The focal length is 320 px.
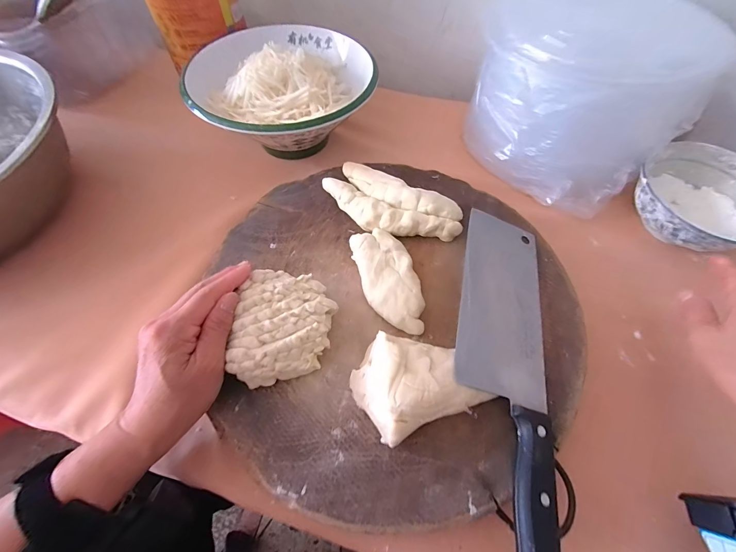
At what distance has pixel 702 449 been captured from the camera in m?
0.266

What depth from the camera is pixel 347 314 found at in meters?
0.300

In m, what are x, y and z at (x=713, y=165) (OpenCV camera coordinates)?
(0.420, -0.135, 0.395)

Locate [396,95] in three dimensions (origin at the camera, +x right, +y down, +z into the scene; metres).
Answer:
(0.046, -0.299, 0.535)

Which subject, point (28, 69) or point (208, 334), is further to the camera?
point (28, 69)

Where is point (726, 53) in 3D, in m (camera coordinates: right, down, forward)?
(0.346, -0.215, 0.313)

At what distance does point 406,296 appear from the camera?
0.287 metres

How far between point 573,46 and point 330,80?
280 millimetres

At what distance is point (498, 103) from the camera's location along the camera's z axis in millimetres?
396

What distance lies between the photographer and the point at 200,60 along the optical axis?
0.412 m

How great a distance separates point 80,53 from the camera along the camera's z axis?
0.506 m

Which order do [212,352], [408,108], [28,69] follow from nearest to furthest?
[212,352], [28,69], [408,108]

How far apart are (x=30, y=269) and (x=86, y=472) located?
0.292m

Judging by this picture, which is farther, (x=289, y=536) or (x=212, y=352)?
(x=289, y=536)

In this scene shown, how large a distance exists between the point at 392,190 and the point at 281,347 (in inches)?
7.77

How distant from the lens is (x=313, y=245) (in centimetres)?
34.1

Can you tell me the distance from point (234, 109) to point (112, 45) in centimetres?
37.3

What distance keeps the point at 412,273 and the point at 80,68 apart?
636mm

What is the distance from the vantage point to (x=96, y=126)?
0.437 metres

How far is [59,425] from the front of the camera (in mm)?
283

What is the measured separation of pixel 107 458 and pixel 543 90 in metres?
0.484

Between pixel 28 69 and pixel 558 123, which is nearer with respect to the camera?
pixel 558 123

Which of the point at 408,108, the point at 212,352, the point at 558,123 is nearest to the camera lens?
the point at 212,352
